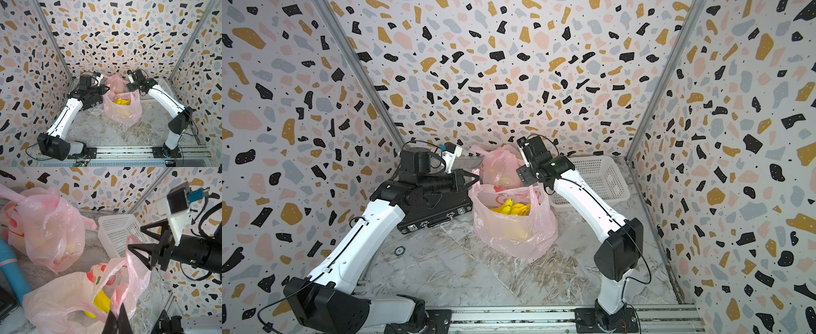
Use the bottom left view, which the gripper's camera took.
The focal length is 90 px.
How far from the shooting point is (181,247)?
0.175 m

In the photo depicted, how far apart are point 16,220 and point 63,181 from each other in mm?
262

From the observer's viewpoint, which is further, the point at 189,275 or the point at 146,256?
the point at 189,275

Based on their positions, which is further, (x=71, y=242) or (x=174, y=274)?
(x=174, y=274)

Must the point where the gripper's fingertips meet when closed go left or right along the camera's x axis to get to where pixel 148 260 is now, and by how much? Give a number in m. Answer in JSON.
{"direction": "right", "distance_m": 0.081}

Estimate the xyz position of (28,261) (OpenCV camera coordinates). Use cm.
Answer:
(-26.9, 3.4, 33.0)

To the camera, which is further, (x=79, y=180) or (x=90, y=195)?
(x=90, y=195)

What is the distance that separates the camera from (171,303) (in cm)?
65.7

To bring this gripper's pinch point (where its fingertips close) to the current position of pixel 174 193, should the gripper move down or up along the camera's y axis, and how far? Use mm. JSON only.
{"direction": "up", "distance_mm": 131}

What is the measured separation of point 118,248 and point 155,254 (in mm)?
404

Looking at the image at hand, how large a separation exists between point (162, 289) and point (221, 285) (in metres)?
0.336

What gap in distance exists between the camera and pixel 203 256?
15.8 centimetres

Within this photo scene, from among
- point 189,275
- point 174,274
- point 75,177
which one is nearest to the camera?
point 75,177

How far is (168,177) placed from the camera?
0.619m

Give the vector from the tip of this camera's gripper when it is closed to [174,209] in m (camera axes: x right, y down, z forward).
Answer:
(0.091, -0.114, 0.046)

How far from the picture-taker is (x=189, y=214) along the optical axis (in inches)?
5.87

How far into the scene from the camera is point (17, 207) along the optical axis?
0.226 meters

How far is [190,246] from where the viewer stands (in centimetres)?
16.8

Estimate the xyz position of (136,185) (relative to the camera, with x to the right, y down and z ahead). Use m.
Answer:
(0.175, -0.404, 0.620)

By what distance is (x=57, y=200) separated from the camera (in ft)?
0.888

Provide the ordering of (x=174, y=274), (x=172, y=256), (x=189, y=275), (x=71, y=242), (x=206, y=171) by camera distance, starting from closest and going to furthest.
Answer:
(x=172, y=256)
(x=71, y=242)
(x=206, y=171)
(x=189, y=275)
(x=174, y=274)

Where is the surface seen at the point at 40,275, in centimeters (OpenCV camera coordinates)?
(-23.3, 7.8, 32.8)

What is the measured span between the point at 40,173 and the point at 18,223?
22.1 centimetres

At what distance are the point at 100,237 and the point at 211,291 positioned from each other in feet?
2.571

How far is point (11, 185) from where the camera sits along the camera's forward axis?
1.150 feet

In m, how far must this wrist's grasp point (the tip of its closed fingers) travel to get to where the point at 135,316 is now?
0.455

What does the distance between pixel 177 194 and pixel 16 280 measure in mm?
409
